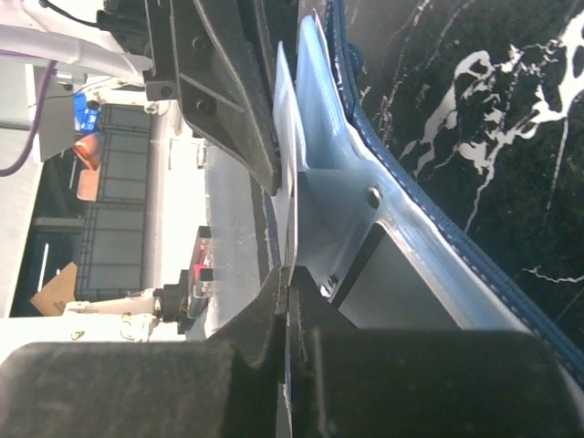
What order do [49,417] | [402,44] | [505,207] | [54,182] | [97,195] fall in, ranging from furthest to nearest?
[54,182] → [97,195] → [402,44] → [505,207] → [49,417]

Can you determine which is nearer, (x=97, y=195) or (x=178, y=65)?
(x=178, y=65)

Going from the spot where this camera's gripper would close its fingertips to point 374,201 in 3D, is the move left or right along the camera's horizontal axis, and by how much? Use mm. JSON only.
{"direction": "right", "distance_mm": 23}

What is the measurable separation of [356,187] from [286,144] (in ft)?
0.131

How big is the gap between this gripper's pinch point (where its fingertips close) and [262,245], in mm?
337

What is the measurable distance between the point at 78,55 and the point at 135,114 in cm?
279.3

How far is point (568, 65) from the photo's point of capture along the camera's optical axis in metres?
0.131

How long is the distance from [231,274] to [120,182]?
223.7 centimetres

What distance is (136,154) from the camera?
278.8 cm

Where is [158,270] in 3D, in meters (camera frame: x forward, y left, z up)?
(2.364, 0.799, -0.308)

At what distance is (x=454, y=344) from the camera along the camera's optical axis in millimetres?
33

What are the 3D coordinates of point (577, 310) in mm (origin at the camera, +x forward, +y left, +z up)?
(124, -91, -29)

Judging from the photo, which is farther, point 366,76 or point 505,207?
point 366,76

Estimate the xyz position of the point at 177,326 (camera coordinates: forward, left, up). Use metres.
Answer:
(1.210, 0.351, -0.329)

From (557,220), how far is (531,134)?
1.31 inches

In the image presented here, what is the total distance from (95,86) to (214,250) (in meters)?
0.958

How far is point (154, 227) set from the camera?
2513 millimetres

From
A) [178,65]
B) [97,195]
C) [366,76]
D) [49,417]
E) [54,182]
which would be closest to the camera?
[49,417]

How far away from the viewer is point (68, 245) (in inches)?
104.57

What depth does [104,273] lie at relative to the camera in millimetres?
2271

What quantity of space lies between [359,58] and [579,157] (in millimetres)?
176

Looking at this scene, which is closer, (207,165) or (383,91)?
(383,91)

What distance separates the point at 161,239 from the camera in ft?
8.137

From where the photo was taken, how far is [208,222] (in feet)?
3.275

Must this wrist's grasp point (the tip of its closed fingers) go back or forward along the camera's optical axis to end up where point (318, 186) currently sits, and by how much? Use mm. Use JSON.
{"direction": "back", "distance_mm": 28}

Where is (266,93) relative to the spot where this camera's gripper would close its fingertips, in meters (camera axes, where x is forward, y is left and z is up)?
(0.012, 0.010, 0.071)

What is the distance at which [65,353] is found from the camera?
1.30 inches
